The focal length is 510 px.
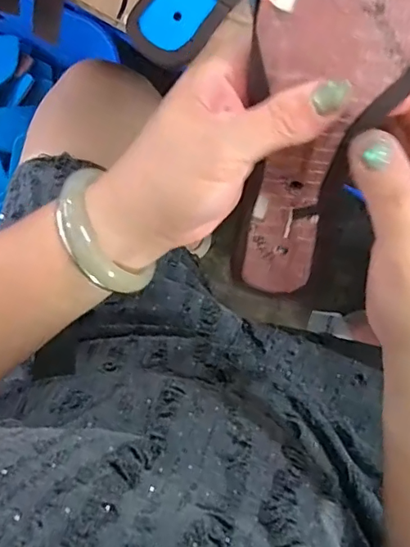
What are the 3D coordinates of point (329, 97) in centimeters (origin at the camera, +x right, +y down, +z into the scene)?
(5.2, -7.4, 20.5)

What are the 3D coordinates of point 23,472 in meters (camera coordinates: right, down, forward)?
(-0.073, 0.079, 0.220)

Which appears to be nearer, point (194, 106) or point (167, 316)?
point (194, 106)

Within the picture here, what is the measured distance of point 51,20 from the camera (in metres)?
0.38

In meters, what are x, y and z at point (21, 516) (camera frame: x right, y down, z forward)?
(-0.069, 0.090, 0.207)

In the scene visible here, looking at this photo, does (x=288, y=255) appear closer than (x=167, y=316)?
Yes

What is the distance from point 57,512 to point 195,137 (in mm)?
161

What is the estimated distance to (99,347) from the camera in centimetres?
43.3

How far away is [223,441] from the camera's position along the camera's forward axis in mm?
324

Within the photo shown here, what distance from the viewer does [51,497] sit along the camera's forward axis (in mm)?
218

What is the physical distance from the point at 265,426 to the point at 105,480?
0.14 meters

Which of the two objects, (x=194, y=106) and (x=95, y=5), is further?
(x=95, y=5)

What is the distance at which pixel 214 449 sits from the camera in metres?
0.32

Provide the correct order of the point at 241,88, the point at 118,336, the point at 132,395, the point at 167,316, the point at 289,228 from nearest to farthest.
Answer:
the point at 241,88 → the point at 289,228 → the point at 132,395 → the point at 118,336 → the point at 167,316

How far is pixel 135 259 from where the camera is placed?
0.27m

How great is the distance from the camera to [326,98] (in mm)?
205

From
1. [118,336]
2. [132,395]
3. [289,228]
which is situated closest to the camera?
[289,228]

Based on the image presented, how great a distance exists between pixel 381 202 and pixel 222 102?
82 millimetres

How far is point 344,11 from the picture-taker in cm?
20.0

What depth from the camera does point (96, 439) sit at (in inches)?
10.39

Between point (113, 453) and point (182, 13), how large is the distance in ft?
0.95

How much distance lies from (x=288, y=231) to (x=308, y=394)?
0.800ft

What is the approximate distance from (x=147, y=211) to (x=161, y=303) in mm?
261
